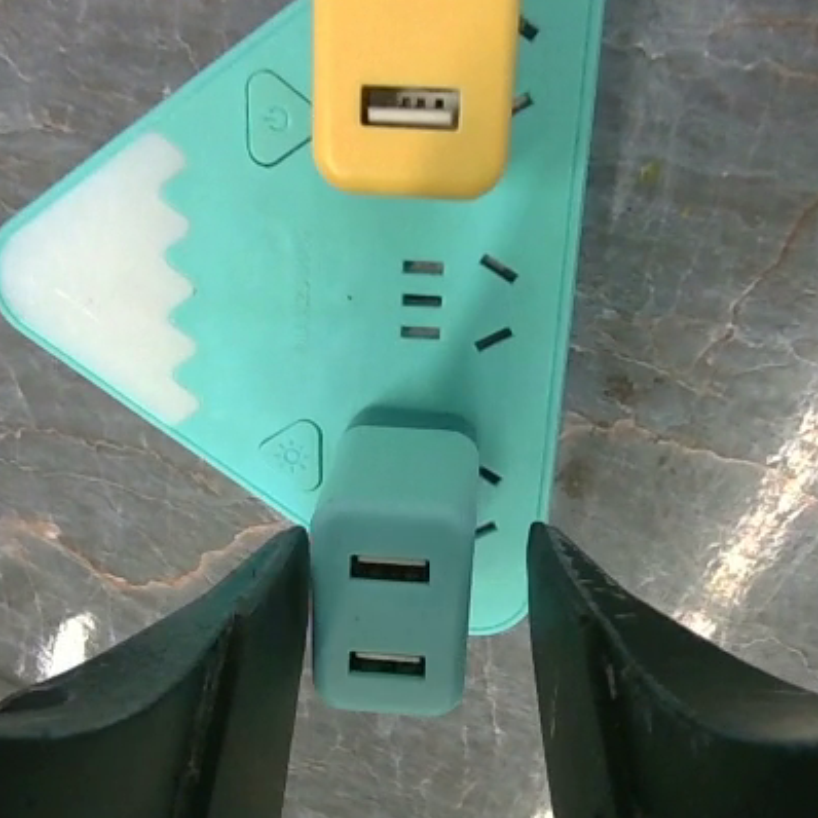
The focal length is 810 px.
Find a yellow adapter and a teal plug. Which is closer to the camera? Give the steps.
Yellow adapter: at (416, 29), depth ~ 9.8 cm
Teal plug: at (397, 506), depth ~ 12.5 cm
Comparison: 9.8 < 12.5
Answer: yellow adapter
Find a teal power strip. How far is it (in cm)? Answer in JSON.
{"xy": [251, 303], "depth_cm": 15.6}
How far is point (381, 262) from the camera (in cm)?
15.2
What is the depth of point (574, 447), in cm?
19.4
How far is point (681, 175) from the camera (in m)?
0.17
